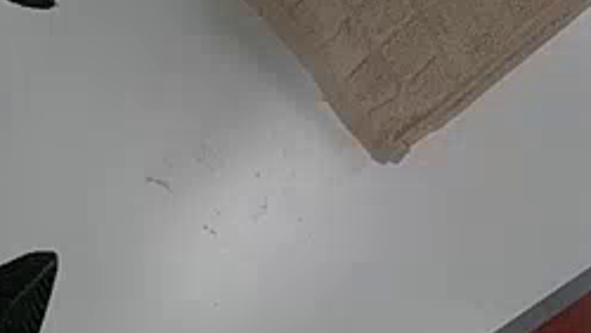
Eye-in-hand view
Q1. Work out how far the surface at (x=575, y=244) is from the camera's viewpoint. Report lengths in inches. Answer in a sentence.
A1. Looking through the camera, the surface at (x=575, y=244) is about 16.9 in away.

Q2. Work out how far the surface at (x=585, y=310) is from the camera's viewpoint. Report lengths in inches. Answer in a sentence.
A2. Looking through the camera, the surface at (x=585, y=310) is about 81.3 in away.

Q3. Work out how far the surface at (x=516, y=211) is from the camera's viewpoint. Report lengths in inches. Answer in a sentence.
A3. Looking through the camera, the surface at (x=516, y=211) is about 15.5 in away.

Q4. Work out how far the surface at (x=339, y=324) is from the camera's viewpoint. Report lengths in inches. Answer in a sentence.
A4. Looking through the camera, the surface at (x=339, y=324) is about 16.1 in away.

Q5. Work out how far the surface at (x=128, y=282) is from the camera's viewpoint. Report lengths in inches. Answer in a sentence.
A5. Looking through the camera, the surface at (x=128, y=282) is about 13.1 in away.

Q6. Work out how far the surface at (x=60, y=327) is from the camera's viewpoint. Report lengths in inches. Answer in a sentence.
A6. Looking through the camera, the surface at (x=60, y=327) is about 13.2 in away.

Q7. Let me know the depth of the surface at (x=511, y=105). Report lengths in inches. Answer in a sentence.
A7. From where the picture was taken, the surface at (x=511, y=105) is about 13.3 in away.

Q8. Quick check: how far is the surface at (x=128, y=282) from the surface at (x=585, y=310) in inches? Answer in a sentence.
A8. The segment joining the surface at (x=128, y=282) and the surface at (x=585, y=310) has a length of 85.0 in.

